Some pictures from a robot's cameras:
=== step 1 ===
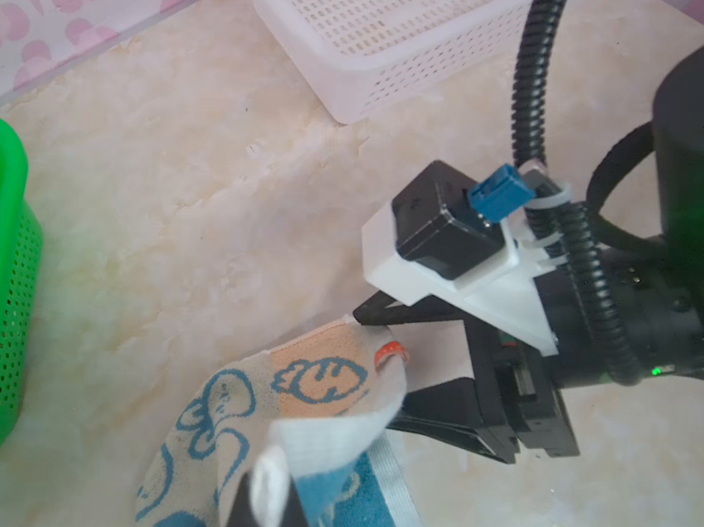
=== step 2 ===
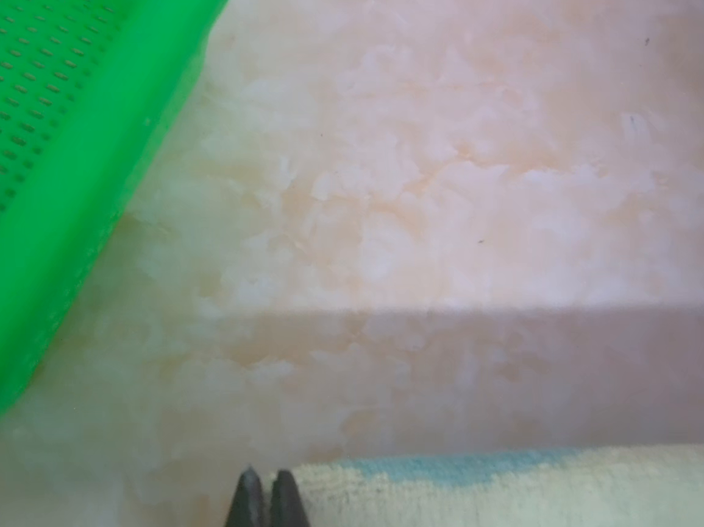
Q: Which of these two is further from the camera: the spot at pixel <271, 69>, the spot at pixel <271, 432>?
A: The spot at pixel <271, 69>
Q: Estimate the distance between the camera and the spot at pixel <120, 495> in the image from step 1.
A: ~26.0 centimetres
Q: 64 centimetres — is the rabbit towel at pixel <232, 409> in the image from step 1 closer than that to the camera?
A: Yep
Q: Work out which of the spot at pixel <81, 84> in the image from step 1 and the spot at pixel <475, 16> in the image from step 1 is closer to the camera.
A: The spot at pixel <475, 16> in the image from step 1
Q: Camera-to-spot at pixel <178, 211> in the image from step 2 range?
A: ~16.2 centimetres
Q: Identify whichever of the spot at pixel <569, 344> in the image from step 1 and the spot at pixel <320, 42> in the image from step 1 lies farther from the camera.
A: The spot at pixel <320, 42> in the image from step 1
